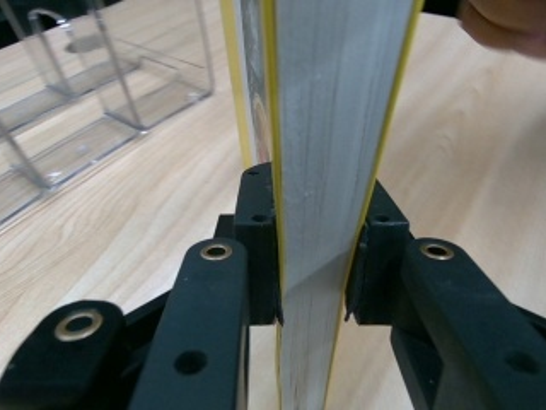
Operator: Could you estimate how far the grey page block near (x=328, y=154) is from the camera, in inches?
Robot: approx. 2.6 in
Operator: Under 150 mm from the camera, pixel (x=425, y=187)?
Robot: no
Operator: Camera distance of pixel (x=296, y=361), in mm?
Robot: approx. 100 mm
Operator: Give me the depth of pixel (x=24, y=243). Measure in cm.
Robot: approx. 22.6 cm
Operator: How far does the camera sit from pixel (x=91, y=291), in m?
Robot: approx. 0.199 m
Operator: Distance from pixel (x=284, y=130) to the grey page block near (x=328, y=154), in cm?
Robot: approx. 1.0 cm
